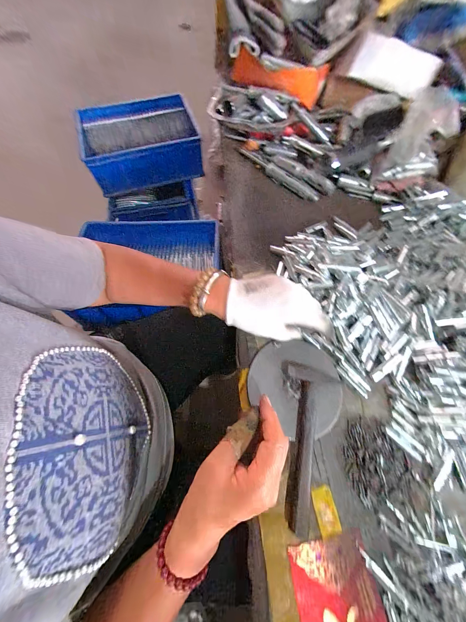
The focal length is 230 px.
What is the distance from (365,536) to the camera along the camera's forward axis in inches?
10.18

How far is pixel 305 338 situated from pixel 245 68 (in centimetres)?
55.6

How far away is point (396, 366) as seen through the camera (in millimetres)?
322

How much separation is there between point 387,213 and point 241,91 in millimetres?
386

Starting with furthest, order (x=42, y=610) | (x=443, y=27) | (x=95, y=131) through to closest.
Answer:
(x=95, y=131)
(x=443, y=27)
(x=42, y=610)

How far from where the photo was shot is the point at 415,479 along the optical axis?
282 millimetres

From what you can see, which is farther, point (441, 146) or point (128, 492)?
point (441, 146)

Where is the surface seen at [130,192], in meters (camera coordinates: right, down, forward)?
(-0.385, -0.445, 0.856)

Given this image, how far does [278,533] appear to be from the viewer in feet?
0.833

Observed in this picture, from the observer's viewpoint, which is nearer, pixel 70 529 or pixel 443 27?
pixel 70 529

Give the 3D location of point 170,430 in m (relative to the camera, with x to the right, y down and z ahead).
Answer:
(-0.113, 0.216, 0.412)

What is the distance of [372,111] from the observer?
17.57 inches

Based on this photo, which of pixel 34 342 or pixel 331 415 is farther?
pixel 331 415

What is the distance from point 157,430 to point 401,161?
66.9 cm

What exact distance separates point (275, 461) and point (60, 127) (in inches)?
58.45

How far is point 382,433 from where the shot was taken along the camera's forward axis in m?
0.298

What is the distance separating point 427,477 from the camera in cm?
28.2

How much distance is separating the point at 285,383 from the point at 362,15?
2.093ft

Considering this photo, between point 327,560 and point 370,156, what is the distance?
2.171ft

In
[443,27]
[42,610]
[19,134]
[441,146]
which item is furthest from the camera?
[19,134]

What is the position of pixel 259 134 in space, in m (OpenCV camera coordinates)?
(0.059, -0.384, 0.496)

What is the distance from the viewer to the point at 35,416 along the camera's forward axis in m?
0.199

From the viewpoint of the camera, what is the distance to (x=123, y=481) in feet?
0.845
